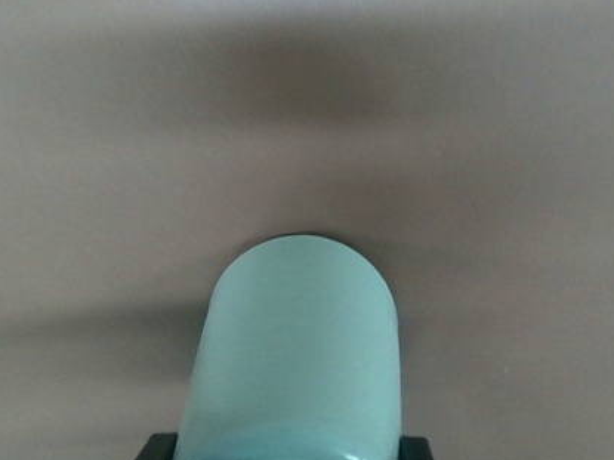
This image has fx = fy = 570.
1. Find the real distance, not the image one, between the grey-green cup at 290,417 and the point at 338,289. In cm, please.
5.1 centimeters
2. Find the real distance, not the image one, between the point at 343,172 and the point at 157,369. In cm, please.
10.4 centimeters
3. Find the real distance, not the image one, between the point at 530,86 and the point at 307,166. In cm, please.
7.4 centimeters
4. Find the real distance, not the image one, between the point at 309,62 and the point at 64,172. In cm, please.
8.8 centimeters
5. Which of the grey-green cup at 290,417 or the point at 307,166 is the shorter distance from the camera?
The grey-green cup at 290,417
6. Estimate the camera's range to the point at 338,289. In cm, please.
17.1 centimeters
